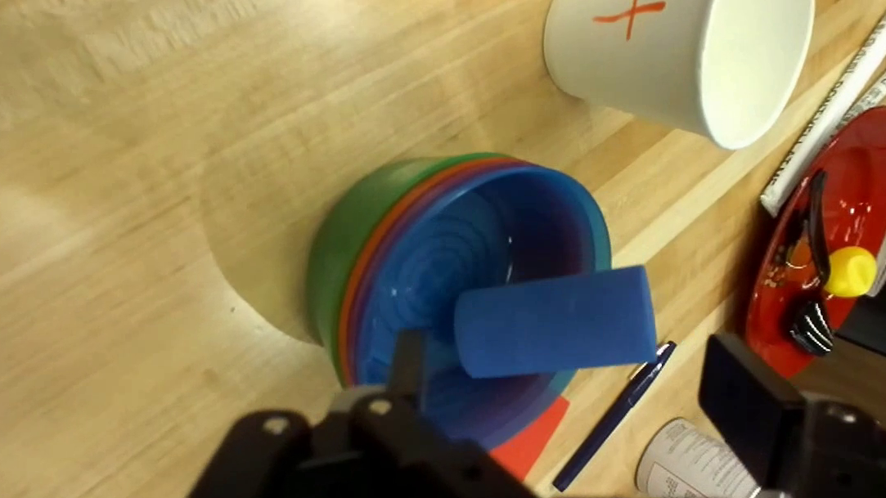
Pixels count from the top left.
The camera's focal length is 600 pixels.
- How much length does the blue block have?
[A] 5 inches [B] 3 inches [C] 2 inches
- [B] 3 inches
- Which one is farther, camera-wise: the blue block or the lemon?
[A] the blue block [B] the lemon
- [B] the lemon
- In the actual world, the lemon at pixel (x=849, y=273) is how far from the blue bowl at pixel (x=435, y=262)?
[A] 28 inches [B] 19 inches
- [B] 19 inches
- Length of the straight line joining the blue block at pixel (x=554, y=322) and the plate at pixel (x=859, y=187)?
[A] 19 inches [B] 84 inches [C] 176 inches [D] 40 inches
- [A] 19 inches
